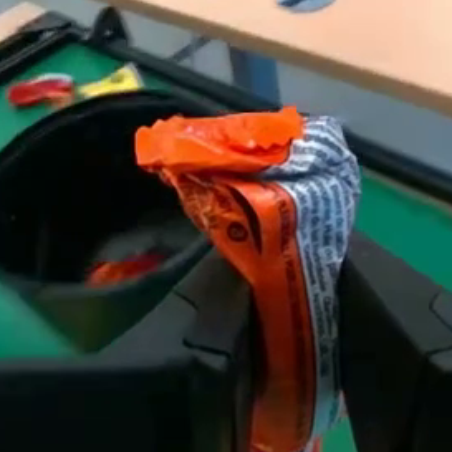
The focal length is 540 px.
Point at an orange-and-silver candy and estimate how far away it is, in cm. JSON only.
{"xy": [275, 219], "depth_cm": 8.0}
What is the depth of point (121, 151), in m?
0.418
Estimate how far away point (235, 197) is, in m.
0.082
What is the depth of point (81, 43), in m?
0.721
